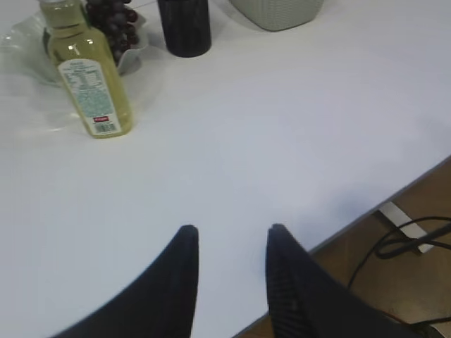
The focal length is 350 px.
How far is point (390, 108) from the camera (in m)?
0.501
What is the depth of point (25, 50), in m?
0.557
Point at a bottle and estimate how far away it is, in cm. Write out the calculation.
Location: (91, 84)
Endpoints: (59, 78), (111, 53)
Span in pixels = sqrt((111 - 59)**2 + (78 - 53)**2) = 58 px
Physical span ~ 6.3 cm
Depth = focal length * physical span / span in pixels = 350 * 6.3 / 58 = 38.0 cm
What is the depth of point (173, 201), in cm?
40.7
